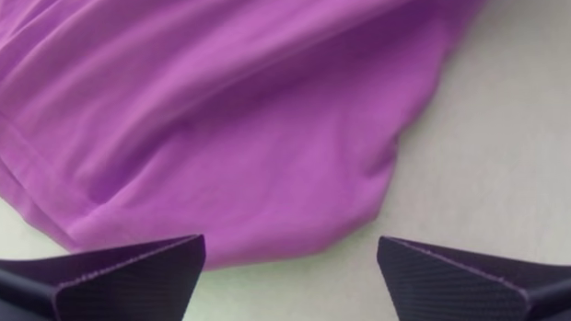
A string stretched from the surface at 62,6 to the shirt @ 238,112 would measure 14.6 cm.
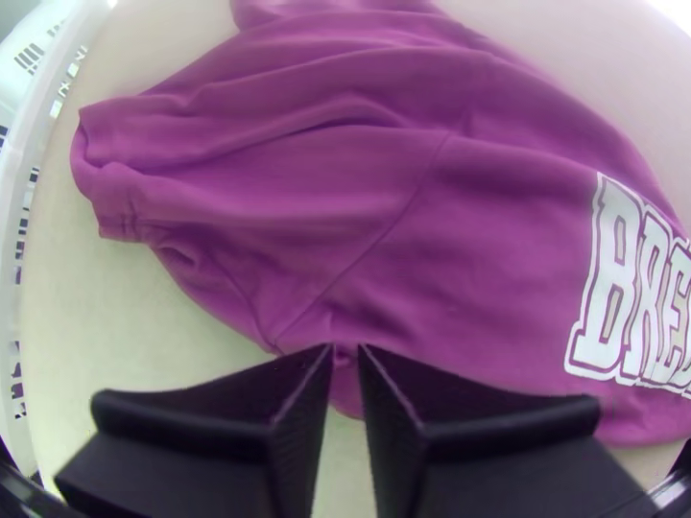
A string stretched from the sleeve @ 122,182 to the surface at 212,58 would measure 8.6 cm.
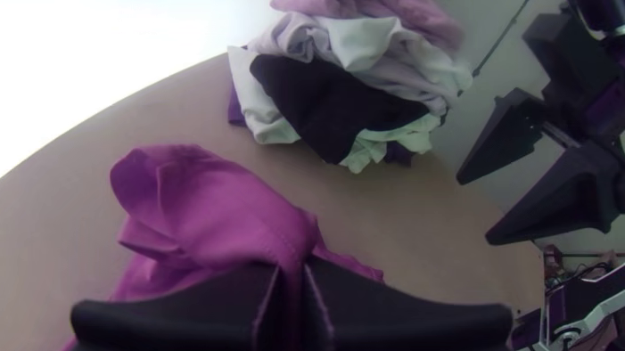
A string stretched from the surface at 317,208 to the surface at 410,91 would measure 19.1 cm.
